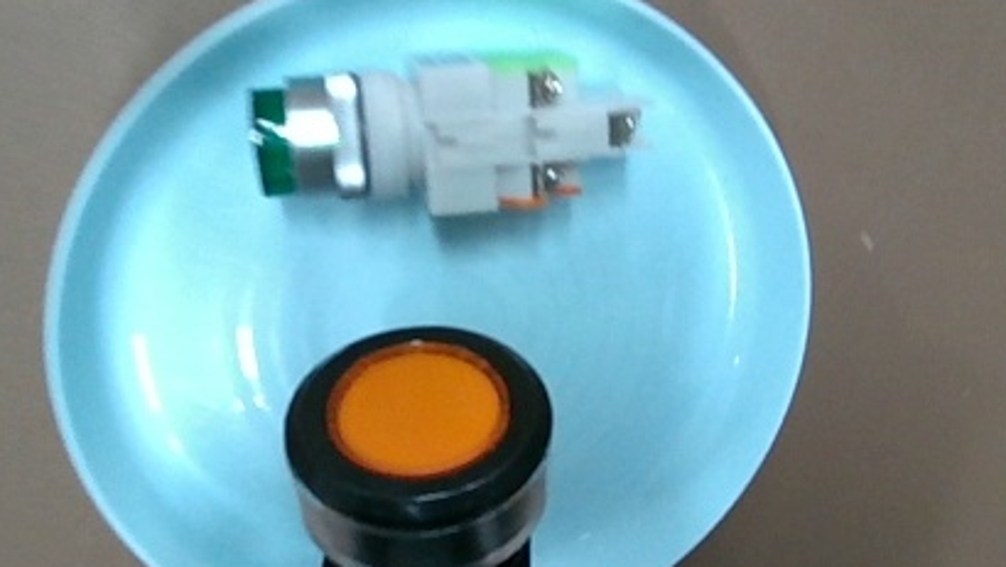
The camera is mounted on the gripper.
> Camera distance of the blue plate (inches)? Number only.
10.3
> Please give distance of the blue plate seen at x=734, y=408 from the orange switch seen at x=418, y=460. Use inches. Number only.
6.3
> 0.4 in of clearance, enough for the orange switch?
nope
